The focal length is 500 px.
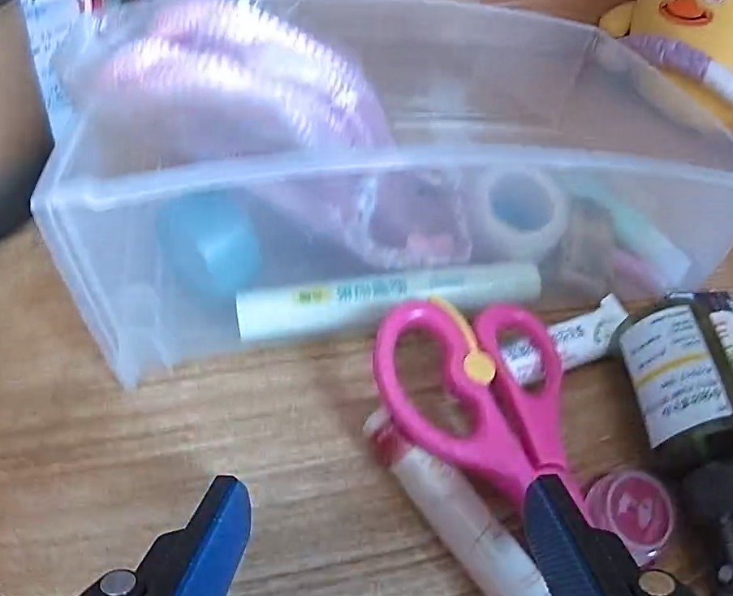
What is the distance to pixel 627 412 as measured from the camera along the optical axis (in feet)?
0.526

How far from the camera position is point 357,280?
155 mm

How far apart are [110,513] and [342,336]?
95 mm

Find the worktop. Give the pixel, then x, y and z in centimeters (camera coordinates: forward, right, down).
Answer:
[64, 448], at (13.3, -9.7, 4.5)

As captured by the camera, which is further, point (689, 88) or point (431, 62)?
point (689, 88)

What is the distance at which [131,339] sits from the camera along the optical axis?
0.139 meters

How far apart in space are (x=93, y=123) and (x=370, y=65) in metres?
0.172

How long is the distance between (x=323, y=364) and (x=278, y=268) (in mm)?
41

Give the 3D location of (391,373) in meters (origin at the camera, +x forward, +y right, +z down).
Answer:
(0.136, 0.007, 0.021)

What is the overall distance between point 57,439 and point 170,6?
0.131 meters

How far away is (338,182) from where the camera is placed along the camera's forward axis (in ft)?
0.380

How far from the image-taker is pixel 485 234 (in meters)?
0.145

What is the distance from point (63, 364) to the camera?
6.06 inches

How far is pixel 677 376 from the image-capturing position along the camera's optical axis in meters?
0.129

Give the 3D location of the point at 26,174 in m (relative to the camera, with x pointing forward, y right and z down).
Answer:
(0.187, -0.156, -0.062)

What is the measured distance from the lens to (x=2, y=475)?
0.123 m

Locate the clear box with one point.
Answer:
[390,179]

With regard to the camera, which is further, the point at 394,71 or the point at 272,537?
the point at 394,71

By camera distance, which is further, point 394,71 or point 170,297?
point 394,71
